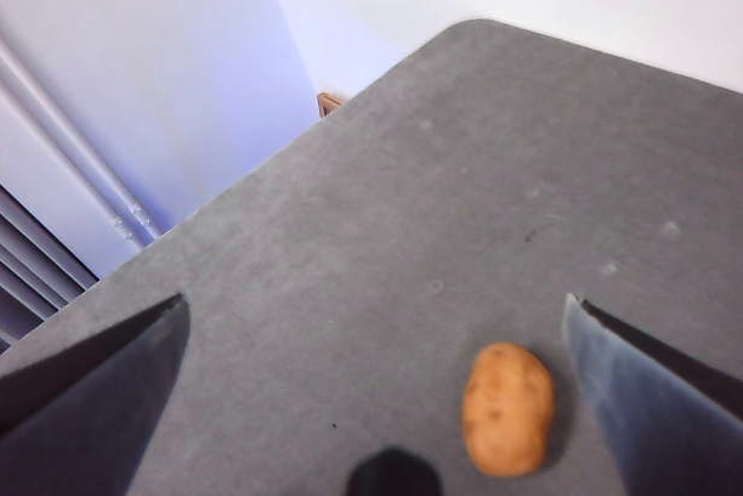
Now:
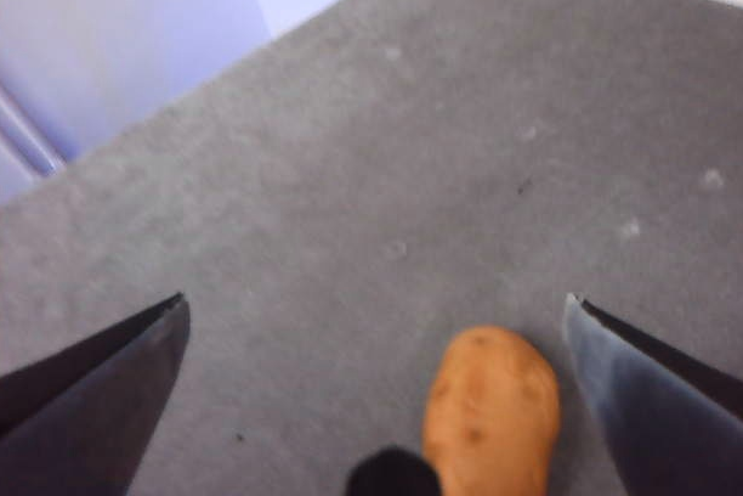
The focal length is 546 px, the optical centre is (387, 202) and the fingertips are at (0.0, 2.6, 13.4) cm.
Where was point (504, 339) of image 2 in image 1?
[514, 351]
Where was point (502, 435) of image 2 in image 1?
[513, 415]
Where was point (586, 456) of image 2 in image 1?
[575, 433]
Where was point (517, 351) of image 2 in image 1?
[523, 360]
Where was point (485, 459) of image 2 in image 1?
[502, 430]
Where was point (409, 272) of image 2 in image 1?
[446, 304]
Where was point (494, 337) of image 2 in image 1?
[507, 350]
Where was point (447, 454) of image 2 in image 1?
[477, 427]
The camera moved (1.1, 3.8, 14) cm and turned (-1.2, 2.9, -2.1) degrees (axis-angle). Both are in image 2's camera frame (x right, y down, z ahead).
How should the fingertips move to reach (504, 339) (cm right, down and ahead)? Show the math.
Match in image 1: (514, 351)
Lens distortion: small
Corrected for the turn = (514, 351) rotated by (1.2, -2.9, 2.1) degrees = (479, 341)
Shift in x = 479 - 504 = -25 px
Pixels from centre = 479 - 387 = 92 px
Depth = (focal length * move right - pixels from centre * move ahead) / shift = (546 * 1.1 - 92 * 14) / (-25) = (600.6 - 1288) / (-25) = -687.4 / (-25) = 27.5 cm
Right of the camera = (x - centre x) * depth / focal length = (504 - 387) * 27.5 / 546 = 5.9 cm
Down from the camera = (y - centre y) * depth / focal length = (339 - 202) * 27.5 / 546 = 6.9 cm
From the fingertips = (right, down, depth) - fingertips = (5.9, 6.9, 27.5) - (0.0, 2.6, 13.4) = (5.9, 4.3, 14.1) cm
Between the fingers? no
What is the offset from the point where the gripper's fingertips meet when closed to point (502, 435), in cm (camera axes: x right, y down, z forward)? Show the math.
Match in image 1: (513, 415)
Lens distortion: small
Corrected for the turn = (513, 415) rotated by (1.2, -2.9, 2.1) degrees = (476, 404)
Shift in y = 404 - 435 = -31 px
Pixels from centre = 404 - 202 = 202 px
Depth = (focal length * move down - pixels from centre * move ahead) / shift = (546 * 3.8 - 202 * 14) / (-31) = (2074.8 - 2828) / (-31) = -753.2 / (-31) = 24.3 cm
Right of the camera = (x - centre x) * depth / focal length = (502 - 387) * 24.3 / 546 = 5.1 cm
Down from the camera = (y - centre y) * depth / focal length = (435 - 202) * 24.3 / 546 = 10.4 cm
From the fingertips = (right, down, depth) - fingertips = (5.1, 10.4, 24.3) - (0.0, 2.6, 13.4) = (5.1, 7.8, 10.9) cm
Between the fingers? no
